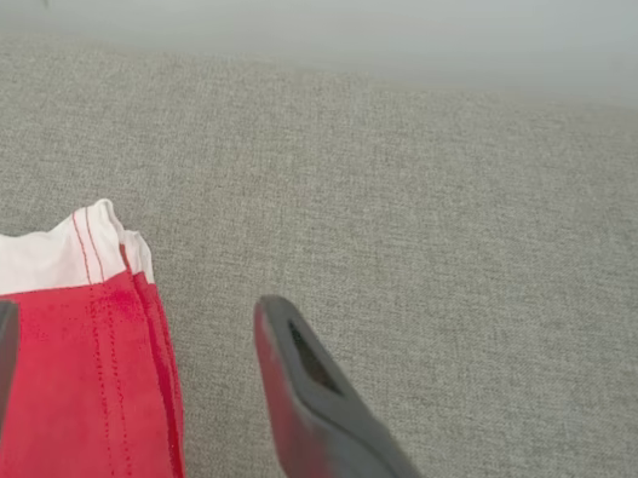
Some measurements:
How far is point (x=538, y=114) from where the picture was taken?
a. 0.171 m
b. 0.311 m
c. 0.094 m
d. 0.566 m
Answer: b. 0.311 m
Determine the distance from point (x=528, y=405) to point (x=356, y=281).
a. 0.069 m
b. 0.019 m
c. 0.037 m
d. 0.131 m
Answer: a. 0.069 m
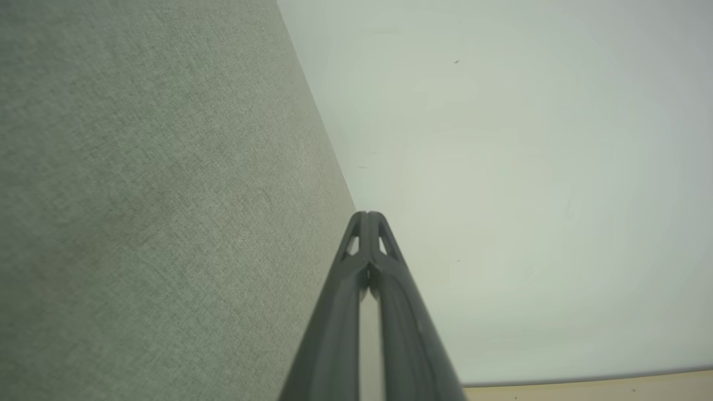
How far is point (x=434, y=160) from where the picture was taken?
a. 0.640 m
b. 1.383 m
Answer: a. 0.640 m
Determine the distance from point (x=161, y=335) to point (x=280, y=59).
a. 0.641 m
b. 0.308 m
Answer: b. 0.308 m
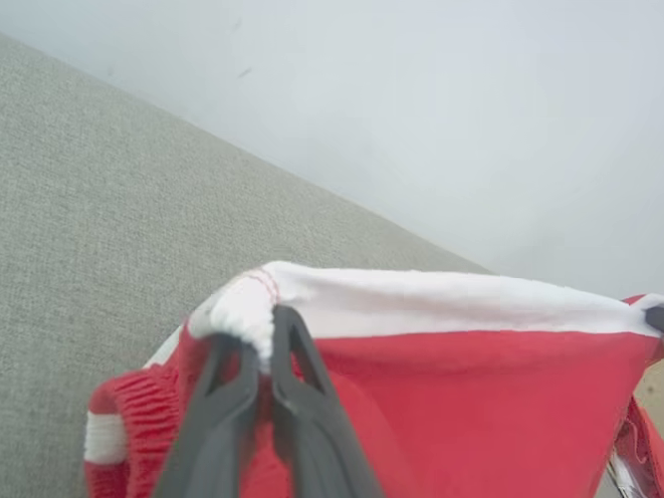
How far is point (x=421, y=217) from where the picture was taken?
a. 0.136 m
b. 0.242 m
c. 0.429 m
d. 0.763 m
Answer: d. 0.763 m
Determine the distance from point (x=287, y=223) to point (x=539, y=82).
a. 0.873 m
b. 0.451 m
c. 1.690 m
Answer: b. 0.451 m
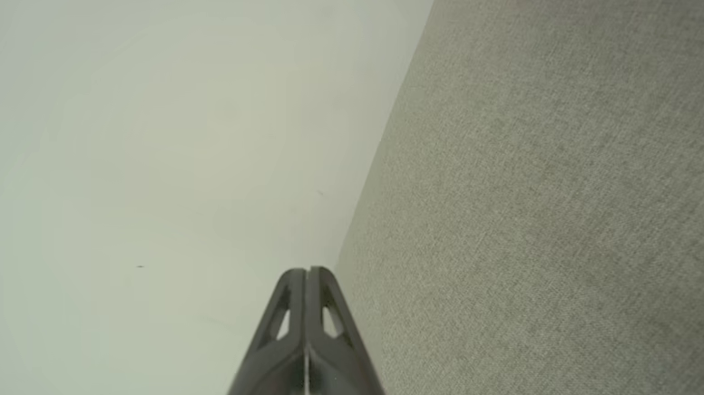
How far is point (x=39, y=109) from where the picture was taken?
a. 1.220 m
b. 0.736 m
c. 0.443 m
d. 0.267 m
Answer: c. 0.443 m
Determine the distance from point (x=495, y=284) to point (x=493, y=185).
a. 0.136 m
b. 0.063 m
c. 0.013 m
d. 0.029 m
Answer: b. 0.063 m
